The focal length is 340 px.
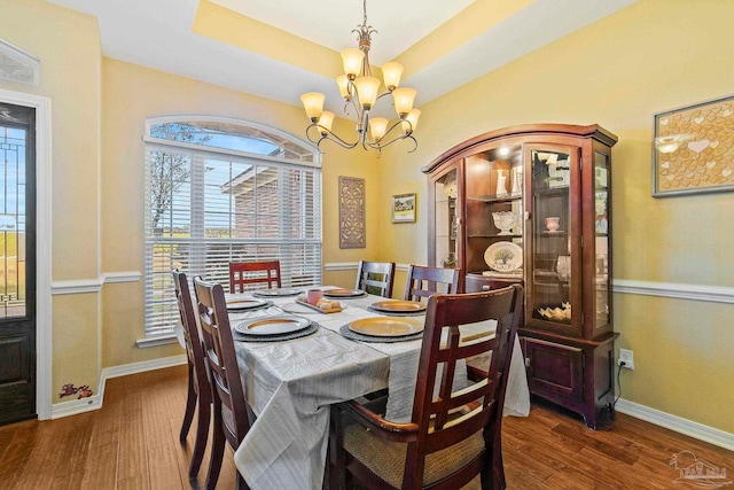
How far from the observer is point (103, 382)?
265 cm

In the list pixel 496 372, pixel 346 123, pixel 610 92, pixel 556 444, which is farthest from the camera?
pixel 346 123

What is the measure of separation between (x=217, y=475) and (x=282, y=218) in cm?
259

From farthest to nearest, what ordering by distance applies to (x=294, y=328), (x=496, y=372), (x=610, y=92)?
(x=610, y=92)
(x=294, y=328)
(x=496, y=372)

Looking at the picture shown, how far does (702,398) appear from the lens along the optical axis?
198 cm

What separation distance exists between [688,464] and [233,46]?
398cm

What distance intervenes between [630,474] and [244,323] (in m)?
2.02

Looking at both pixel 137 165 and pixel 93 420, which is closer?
pixel 93 420

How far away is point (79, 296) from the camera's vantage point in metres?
2.33

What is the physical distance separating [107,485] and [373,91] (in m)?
2.47

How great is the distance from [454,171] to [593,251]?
1.26m

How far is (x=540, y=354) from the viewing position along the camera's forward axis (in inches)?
90.7

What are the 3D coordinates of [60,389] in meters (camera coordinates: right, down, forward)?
(-2.06, 0.97, 2.26)

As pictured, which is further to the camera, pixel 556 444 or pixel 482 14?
pixel 482 14

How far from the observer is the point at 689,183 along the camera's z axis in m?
2.00

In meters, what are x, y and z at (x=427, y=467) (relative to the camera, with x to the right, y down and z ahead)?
(0.19, 0.70, 1.07)

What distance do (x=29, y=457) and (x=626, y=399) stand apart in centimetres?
358

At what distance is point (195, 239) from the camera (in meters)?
3.20

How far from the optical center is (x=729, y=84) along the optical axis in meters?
1.87

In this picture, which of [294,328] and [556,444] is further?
[556,444]

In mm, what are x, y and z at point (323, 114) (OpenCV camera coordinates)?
(-303, -921, 2373)

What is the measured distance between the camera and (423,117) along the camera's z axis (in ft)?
12.5

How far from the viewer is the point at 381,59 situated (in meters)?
3.38
